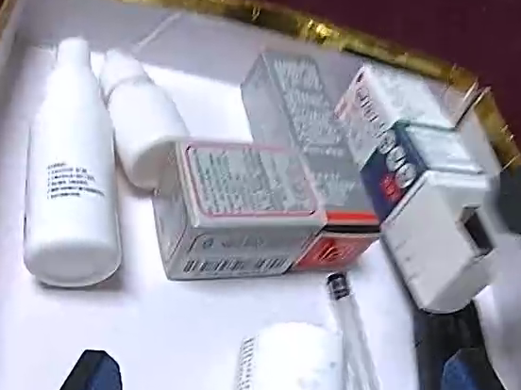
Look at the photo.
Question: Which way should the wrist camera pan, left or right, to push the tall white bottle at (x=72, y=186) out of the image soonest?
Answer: Right.

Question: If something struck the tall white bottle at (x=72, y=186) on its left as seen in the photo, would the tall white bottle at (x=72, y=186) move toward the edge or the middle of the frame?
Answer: The middle.

